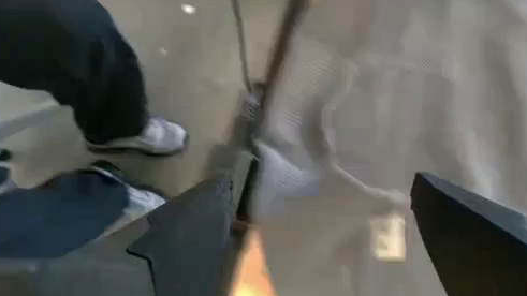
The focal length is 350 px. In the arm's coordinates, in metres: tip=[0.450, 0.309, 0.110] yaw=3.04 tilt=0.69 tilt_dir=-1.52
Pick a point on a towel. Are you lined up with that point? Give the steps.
Towel: at (495, 79)
Spot straight below the gripper: (340, 222)
Error right in the picture ~ 0.118 m
Error up in the picture ~ 0.103 m
Picture right, in the arm's axes = (cos(yaw), sin(yaw)) = (cos(3.04), sin(3.04)) = (-0.995, 0.101)
Picture up, in the arm's axes = (-sin(yaw), cos(yaw)) = (-0.101, -0.995)
Move = error right * picture right + error up * picture up = 0.118 * (-0.995, 0.101) + 0.103 * (-0.101, -0.995) = (-0.128, -0.091) m
Goal = tip + move = (0.450, 0.309) + (-0.128, -0.091) = (0.322, 0.218) m
Distance to move = sqrt((-0.128)**2 + (-0.091)**2) = 0.157 m
Lined up (within 0.02 m)? 0.157 >= 0.02, so no
